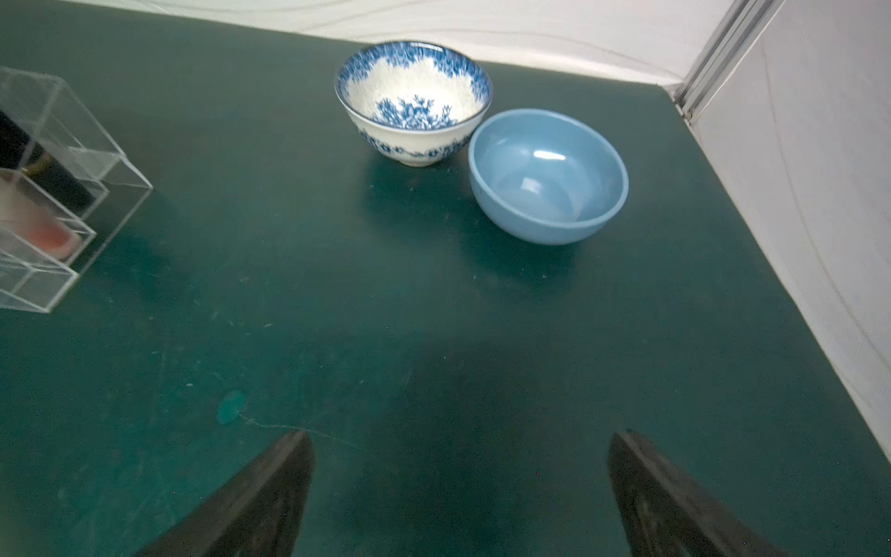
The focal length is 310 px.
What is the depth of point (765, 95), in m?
0.336
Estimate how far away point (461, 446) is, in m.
0.168
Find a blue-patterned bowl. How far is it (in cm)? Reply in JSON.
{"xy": [413, 89], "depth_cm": 28.4}
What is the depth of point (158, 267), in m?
0.197
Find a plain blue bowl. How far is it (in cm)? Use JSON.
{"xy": [549, 175], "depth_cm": 27.6}
